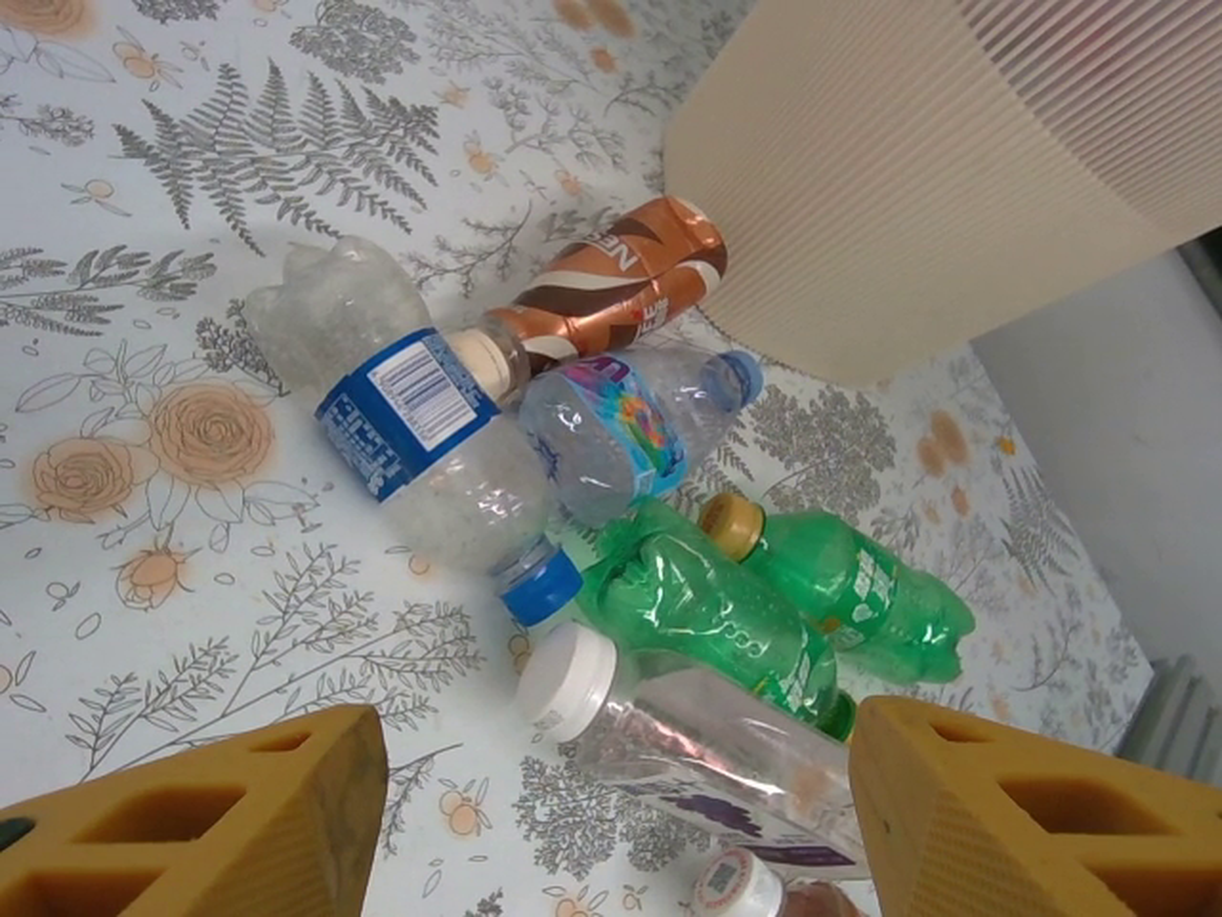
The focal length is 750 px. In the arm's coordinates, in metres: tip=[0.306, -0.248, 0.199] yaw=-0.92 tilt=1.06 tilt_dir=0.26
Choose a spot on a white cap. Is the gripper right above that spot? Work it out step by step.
White cap: pixel (569, 669)
Going straight down, the gripper lands at: (281, 815)
Gap right in the picture ≈ 0.075 m
Gap up in the picture ≈ 0.045 m
Picture right, in the arm's axes = (cos(yaw), sin(yaw)) = (cos(-0.92), sin(-0.92)) = (0.606, -0.796)
Picture up, in the arm's axes = (-sin(yaw), cos(yaw)) = (0.796, 0.606)
Move = gap right × picture right + gap up × picture up = 0.075 × (0.606, -0.796) + 0.045 × (0.796, 0.606) = (0.081, -0.032) m
Target = tip + move = (0.306, -0.248) + (0.081, -0.032) = (0.387, -0.280) m
Distance to move = √(0.081² + (-0.032)²) = 0.087 m
Lined up (within 0.02 m)? 0.087 ≥ 0.02, so no
